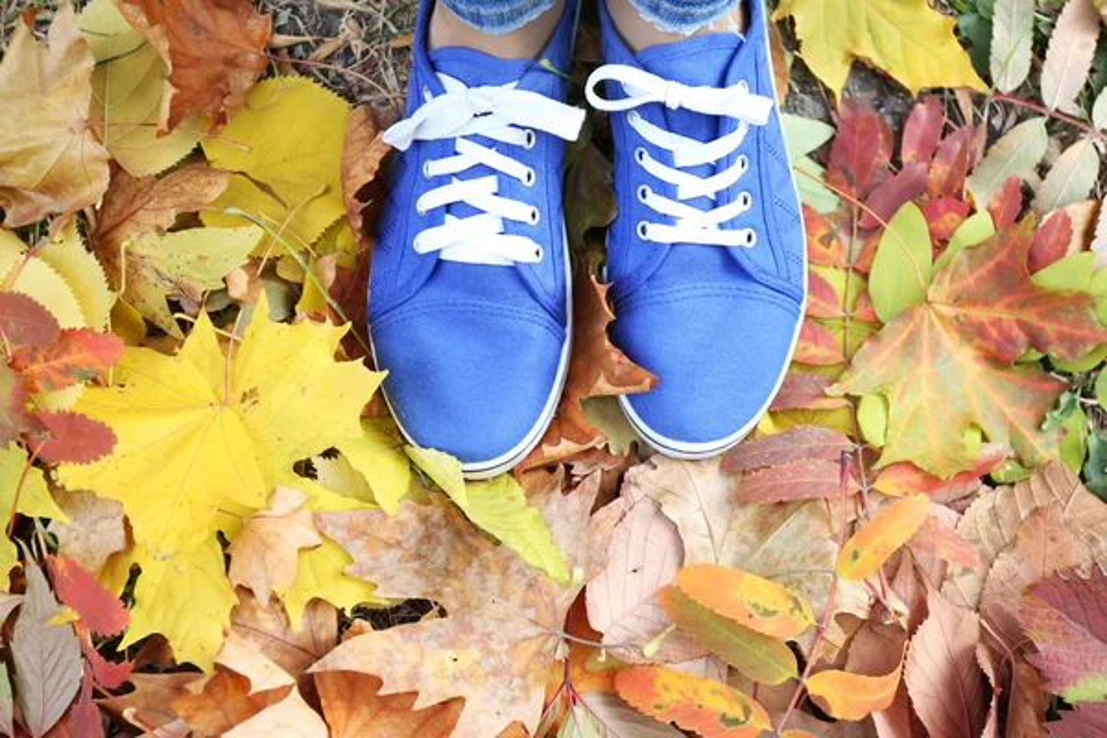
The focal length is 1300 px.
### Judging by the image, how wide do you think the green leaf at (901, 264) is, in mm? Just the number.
29

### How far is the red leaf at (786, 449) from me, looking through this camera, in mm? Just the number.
661

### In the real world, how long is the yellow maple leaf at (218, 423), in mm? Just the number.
146

